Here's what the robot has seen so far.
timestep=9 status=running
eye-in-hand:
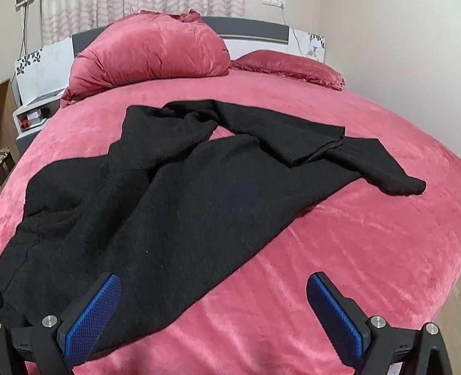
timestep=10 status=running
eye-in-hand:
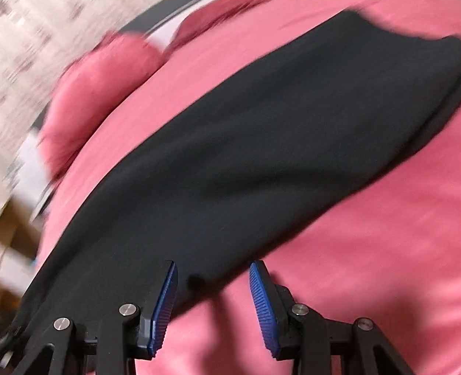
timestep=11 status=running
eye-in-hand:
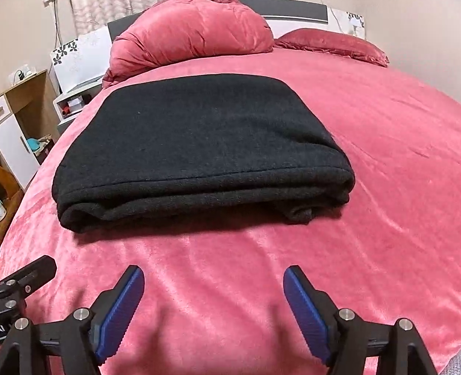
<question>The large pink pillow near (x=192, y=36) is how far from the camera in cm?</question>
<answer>84.4</answer>
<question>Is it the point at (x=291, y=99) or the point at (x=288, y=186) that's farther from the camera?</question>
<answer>point at (x=291, y=99)</answer>
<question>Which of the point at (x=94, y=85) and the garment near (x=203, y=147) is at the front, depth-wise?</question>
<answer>garment near (x=203, y=147)</answer>
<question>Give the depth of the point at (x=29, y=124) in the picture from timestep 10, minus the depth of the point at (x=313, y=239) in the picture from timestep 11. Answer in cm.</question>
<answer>114.1</answer>
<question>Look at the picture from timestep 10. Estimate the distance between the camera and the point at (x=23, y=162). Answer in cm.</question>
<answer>135.8</answer>
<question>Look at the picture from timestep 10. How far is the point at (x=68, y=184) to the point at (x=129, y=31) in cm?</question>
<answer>149.4</answer>
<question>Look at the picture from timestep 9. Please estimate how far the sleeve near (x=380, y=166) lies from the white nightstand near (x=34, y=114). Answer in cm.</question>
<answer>205.4</answer>
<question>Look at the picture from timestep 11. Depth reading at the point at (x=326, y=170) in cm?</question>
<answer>16.5</answer>
